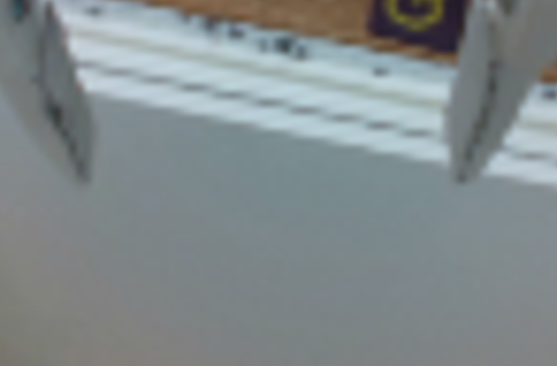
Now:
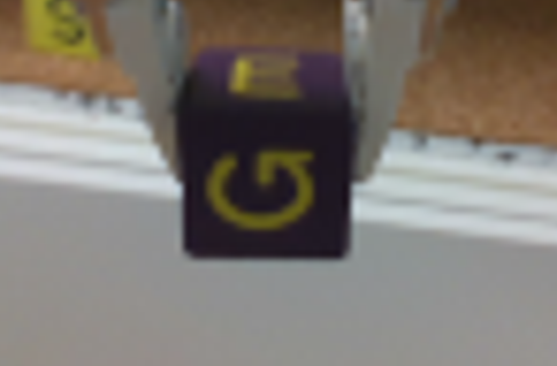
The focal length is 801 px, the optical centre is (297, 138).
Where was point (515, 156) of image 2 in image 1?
out of view
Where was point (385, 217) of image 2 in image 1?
[516, 171]
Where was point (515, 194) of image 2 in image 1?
out of view
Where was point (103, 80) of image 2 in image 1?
[229, 4]
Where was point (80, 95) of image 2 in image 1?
[206, 18]
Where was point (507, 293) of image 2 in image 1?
out of view
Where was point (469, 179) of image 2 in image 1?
out of view
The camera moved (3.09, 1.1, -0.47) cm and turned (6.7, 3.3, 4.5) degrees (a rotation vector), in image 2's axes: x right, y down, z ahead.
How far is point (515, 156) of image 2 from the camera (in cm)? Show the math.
Match in image 1: out of view, so can't triangulate
Estimated depth ≈ 31.6 cm
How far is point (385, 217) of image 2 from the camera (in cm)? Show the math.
Match in image 1: (516, 171)
Lens distortion: small
Corrected for the turn = (516, 171) rotated by (-6.7, -3.3, -4.5) degrees = (475, 249)
Shift in x = 475 − 385 = 90 px
Pixels from centre = 475 − 297 = 178 px
Depth = (focal length × move right − pixels from centre × move ahead) ÷ shift = (801 × 3.09 − 178 × (-0.47)) ÷ 90 = (2475.09 − (-83.66)) ÷ 90 = 2558.75 ÷ 90 = 28.4 cm
